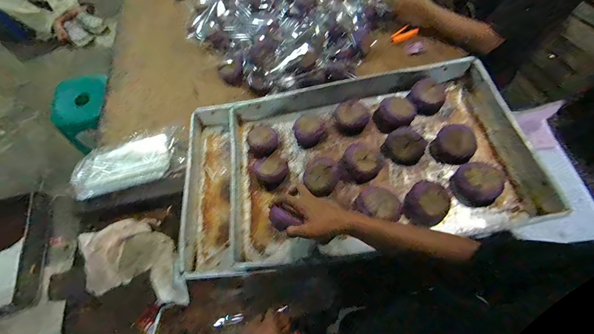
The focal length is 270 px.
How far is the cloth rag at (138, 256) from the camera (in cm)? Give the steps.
Edges: (86, 286), (187, 286)
Actual size: about 21.2 cm
Apparent size = 187 - 86 = 101 px
Depth = focal length * actual size / apparent size = 270 * 21.2 / 101 = 56.7 cm
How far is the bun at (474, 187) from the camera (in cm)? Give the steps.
Edges: (448, 180), (506, 180)
Actual size: about 12.0 cm
Apparent size = 506 - 448 = 58 px
Depth = focal length * actual size / apparent size = 270 * 12.0 / 58 = 55.9 cm
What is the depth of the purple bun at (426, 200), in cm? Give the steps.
Edges: (403, 203), (450, 203)
Actual size: about 9.7 cm
Apparent size = 450 - 403 = 47 px
Depth = focal length * actual size / apparent size = 270 * 9.7 / 47 = 55.7 cm
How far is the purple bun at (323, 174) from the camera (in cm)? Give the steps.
Edges: (321, 156), (321, 197)
Actual size: about 9.3 cm
Apparent size = 197 - 156 = 41 px
Depth = focal length * actual size / apparent size = 270 * 9.3 / 41 = 61.2 cm
